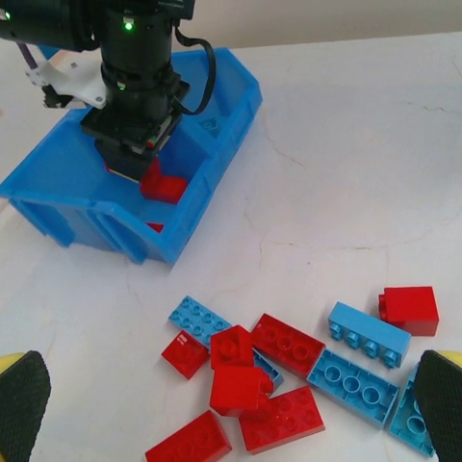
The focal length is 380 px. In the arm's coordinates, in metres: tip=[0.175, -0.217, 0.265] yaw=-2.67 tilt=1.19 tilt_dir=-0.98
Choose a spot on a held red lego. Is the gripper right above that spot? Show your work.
Held red lego: at (164, 186)
Where the gripper would land: below the image
Offset right in the image ~ -0.157 m
Offset up in the image ~ 0.357 m
Image right, in the arm's axes = (cos(yaw), sin(yaw)) = (cos(-2.67), sin(-2.67)) = (-0.891, -0.454)
Image up, in the arm's axes = (-sin(yaw), cos(yaw)) = (0.454, -0.891)
Move = offset right * image right + offset up * image up = -0.157 * (-0.891, -0.454) + 0.357 * (0.454, -0.891) = (0.302, -0.247) m
New position = tip + move = (0.175, -0.217) + (0.302, -0.247) = (0.477, -0.464) m
Distance to move = sqrt(0.302**2 + (-0.247)**2) = 0.390 m
Lined up (within 0.02 m)? 0.390 >= 0.02, so no
